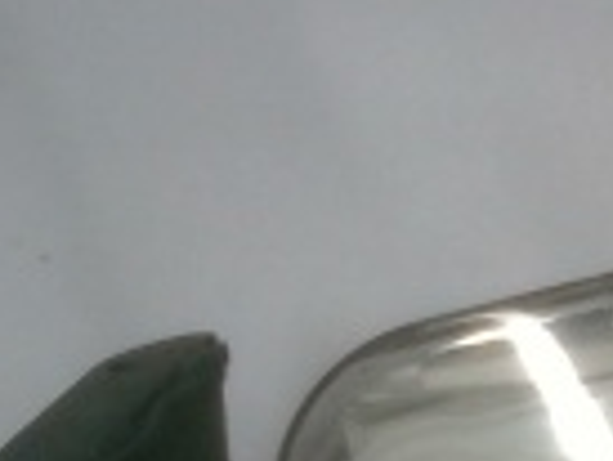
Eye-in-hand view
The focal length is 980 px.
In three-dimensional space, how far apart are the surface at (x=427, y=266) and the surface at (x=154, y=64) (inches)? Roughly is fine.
Approx. 2 in.
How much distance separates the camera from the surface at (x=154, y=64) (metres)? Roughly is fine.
Approx. 0.16 m.
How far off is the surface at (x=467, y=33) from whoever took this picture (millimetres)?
Approx. 154 mm.
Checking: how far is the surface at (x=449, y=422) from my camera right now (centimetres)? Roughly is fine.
Approx. 10 cm.
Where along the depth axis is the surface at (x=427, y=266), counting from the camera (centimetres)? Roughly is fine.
Approx. 13 cm.
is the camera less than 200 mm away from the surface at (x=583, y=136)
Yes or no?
Yes.
